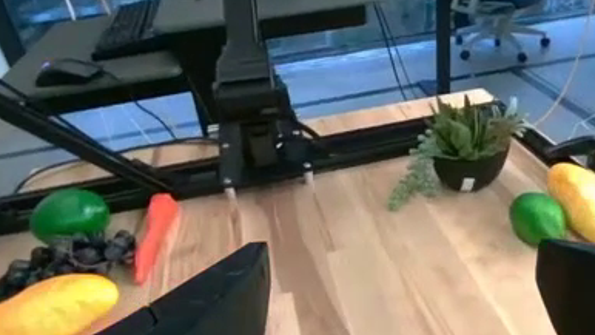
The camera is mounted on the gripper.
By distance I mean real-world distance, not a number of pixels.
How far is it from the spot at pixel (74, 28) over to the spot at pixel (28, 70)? about 32.2 centimeters
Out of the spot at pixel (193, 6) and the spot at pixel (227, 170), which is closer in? the spot at pixel (227, 170)
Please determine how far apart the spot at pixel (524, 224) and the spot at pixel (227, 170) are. about 37.9 centimeters
